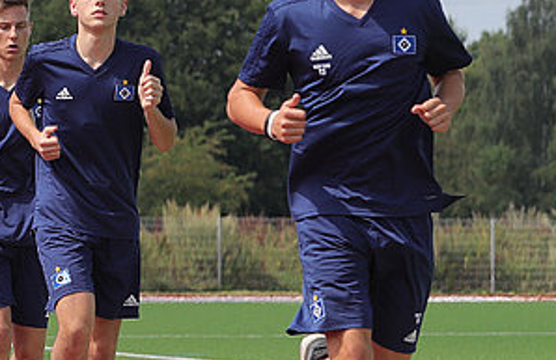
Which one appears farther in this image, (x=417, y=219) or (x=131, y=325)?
(x=131, y=325)

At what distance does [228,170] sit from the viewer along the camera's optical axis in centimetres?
6688

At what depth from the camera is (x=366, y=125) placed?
707 cm

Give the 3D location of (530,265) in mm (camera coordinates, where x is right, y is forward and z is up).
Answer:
(6523, 45825, -2216)

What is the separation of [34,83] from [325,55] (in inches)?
84.8

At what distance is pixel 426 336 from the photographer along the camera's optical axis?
24.9m

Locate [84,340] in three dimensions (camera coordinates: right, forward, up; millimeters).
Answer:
(-924, 8450, -768)

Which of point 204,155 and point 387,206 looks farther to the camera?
point 204,155

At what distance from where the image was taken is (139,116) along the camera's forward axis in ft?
28.6

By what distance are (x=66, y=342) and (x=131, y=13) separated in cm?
6347

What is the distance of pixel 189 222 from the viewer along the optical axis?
150 feet

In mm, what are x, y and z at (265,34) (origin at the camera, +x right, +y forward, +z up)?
(-49, 7201, 590)

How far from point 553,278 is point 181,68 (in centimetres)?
2794

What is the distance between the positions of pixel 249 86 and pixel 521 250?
39.2 m

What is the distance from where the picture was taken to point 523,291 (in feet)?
150

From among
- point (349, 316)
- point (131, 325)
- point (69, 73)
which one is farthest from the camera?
point (131, 325)

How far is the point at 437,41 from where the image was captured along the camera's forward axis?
7196 millimetres

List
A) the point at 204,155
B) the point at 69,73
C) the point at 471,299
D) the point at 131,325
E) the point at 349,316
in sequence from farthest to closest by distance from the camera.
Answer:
the point at 204,155 > the point at 471,299 > the point at 131,325 > the point at 69,73 > the point at 349,316

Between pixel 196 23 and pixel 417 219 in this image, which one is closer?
pixel 417 219

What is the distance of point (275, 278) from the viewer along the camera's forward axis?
151 ft

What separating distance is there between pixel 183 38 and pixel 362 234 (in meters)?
63.7

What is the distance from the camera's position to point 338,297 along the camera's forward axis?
6.95m

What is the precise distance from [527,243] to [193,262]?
8.64 meters
